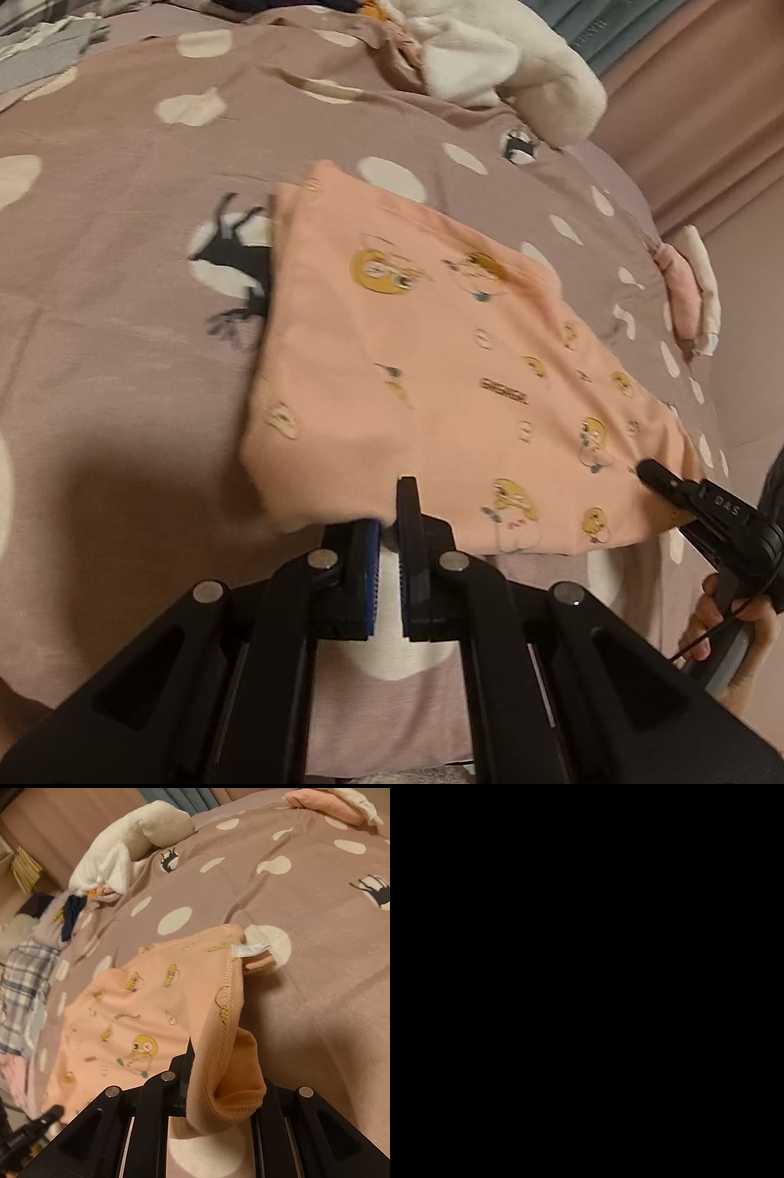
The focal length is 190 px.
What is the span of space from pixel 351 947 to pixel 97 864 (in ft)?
2.30

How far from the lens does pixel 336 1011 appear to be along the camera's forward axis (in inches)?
4.24

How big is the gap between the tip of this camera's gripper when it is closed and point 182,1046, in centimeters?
2.8

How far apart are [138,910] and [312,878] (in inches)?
14.71

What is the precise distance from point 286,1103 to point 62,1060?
318mm

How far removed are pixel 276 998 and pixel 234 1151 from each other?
0.414ft

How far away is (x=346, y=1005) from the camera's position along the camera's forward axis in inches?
4.11

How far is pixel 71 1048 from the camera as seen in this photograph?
0.22 m

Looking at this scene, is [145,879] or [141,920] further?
[145,879]

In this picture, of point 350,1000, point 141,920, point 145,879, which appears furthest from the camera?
point 145,879

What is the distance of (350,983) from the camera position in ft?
0.36

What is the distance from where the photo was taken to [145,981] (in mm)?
187

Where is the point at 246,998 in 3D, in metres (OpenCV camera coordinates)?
(0.044, 0.013, 0.154)

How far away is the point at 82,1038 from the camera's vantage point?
217mm

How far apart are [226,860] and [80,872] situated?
24.05 inches

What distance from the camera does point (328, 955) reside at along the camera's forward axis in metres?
0.13

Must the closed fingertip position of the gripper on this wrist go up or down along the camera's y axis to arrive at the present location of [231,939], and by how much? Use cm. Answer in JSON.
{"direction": "up", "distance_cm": 8.7}

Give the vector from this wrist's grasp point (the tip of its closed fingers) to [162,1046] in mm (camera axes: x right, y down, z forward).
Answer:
(-40, 8, 21)

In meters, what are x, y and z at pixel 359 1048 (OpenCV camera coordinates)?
(0.113, 0.044, 0.085)

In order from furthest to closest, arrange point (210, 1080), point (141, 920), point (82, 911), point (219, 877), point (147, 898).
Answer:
point (82, 911) > point (147, 898) > point (141, 920) > point (219, 877) > point (210, 1080)

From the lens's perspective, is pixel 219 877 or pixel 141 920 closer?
pixel 219 877

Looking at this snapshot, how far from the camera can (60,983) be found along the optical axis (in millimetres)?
497

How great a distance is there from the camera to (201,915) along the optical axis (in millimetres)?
262

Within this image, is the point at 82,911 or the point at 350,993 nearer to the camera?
the point at 350,993

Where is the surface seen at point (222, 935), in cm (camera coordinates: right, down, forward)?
(2.7, -4.9, 18.4)

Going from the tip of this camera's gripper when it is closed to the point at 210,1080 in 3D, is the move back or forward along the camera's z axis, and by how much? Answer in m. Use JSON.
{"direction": "back", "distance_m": 0.066}

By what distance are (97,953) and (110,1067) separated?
1.113ft
